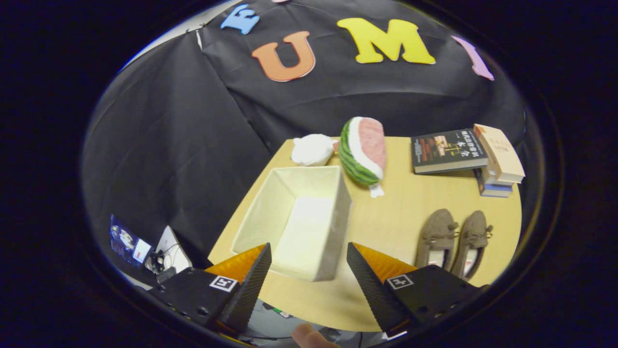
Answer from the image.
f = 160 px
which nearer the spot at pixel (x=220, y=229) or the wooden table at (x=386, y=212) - The wooden table at (x=386, y=212)
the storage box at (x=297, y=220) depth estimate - 45.2 cm
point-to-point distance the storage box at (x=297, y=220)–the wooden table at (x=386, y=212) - 26.1 cm
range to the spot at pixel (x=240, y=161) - 93.0 cm
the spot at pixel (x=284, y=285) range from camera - 30.6 cm
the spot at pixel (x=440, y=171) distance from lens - 36.1 cm
